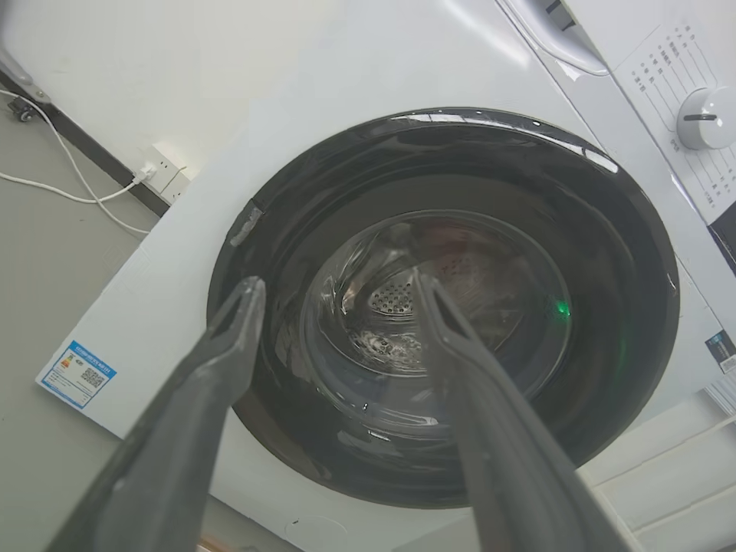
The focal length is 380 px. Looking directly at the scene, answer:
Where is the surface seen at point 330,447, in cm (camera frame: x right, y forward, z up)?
(-4.9, 50.1, -22.6)

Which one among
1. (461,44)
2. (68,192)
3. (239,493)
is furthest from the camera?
(68,192)

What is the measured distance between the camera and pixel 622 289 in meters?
0.393

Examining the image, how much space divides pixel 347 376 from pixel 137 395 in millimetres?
305

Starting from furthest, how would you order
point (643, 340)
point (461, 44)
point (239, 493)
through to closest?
point (239, 493) > point (643, 340) > point (461, 44)

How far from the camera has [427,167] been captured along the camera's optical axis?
351 mm

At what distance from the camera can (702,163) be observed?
388 millimetres

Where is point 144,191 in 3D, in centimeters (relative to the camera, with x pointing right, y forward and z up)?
(-64.2, 103.7, 24.4)

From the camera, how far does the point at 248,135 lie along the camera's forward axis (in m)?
0.361

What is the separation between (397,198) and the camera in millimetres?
373

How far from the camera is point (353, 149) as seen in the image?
0.338m

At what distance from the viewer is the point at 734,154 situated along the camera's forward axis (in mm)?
391

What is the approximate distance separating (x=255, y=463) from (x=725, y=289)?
2.157 ft

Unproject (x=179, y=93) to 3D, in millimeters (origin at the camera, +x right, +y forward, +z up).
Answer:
(-487, 929, 474)

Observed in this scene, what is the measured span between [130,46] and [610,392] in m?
1.207

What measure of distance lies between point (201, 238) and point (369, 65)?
0.827 ft

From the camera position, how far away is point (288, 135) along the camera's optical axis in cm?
36.0

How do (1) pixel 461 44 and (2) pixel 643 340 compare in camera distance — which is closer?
(1) pixel 461 44

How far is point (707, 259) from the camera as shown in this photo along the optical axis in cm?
42.6

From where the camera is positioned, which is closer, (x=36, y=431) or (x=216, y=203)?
(x=216, y=203)

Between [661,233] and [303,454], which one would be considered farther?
[303,454]

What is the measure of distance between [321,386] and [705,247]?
47.0 cm

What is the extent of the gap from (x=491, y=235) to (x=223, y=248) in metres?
0.287
